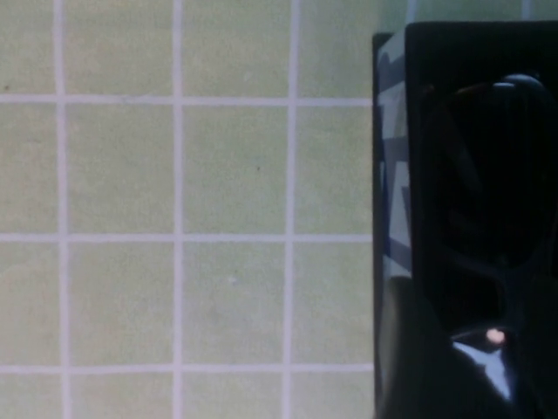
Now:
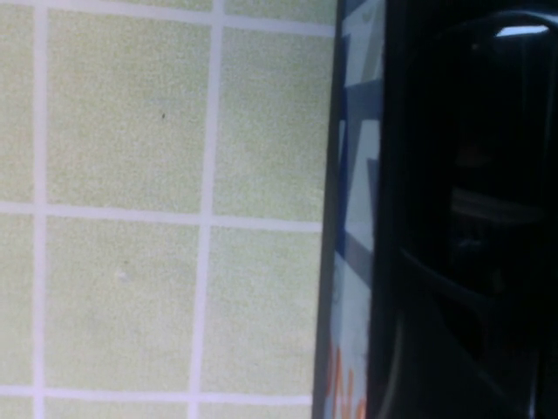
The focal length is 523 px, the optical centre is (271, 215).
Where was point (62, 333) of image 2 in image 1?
[194, 324]
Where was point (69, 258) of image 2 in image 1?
[198, 270]
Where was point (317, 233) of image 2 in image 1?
[369, 242]
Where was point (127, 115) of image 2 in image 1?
[234, 170]
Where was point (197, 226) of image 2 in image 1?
[283, 243]
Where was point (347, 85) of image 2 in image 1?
[384, 137]
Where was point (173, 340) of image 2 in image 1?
[271, 325]
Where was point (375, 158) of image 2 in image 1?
[407, 186]
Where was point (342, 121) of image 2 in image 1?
[381, 162]
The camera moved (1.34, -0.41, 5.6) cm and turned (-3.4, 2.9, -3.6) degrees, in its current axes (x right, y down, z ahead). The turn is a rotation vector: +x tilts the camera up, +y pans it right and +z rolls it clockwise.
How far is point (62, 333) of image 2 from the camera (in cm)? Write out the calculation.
Same point in image 1: (194, 324)
Lens distortion: small
Corrected for the turn = (194, 324) rotated by (3.4, -2.9, 3.6) degrees = (162, 287)
Parallax in x = 162 − 62 = 100 px
Pixels from centre = 162 − 271 = -109 px
Depth = (focal length × move right − pixels from centre × move ahead) ÷ parallax = (523 × 1.34 − (-109) × 5.6) ÷ 100 = (700.82 − (-610.4)) ÷ 100 = 1311.22 ÷ 100 = 13.1 cm
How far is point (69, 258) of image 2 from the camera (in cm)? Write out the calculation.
Same point in image 1: (198, 270)
Lens distortion: small
Corrected for the turn = (198, 270) rotated by (3.4, -2.9, 3.6) degrees = (169, 234)
Parallax in x = 169 − 69 = 100 px
Pixels from centre = 169 − 271 = -102 px
Depth = (focal length × move right − pixels from centre × move ahead) ÷ parallax = (523 × 1.34 − (-102) × 5.6) ÷ 100 = (700.82 − (-571.2)) ÷ 100 = 1272.02 ÷ 100 = 12.7 cm
